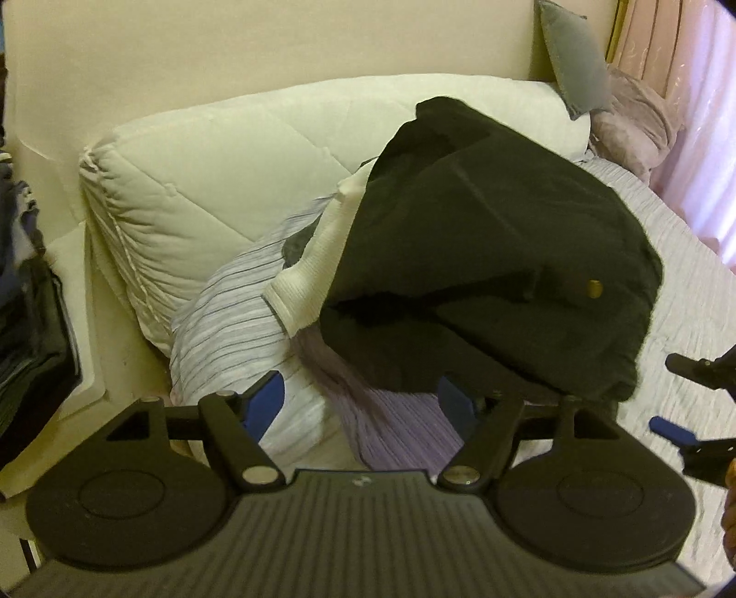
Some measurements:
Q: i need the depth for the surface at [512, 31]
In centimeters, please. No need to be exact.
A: Depth: 73 cm.
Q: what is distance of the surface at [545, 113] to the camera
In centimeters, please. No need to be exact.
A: Looks like 79 cm.
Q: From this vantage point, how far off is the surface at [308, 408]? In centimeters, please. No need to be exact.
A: It's about 36 cm away.
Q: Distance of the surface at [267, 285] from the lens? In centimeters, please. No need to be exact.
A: 44 cm from the camera.
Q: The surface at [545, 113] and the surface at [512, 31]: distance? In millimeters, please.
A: Close to 285 mm.
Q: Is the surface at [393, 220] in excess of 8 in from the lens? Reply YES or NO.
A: YES.
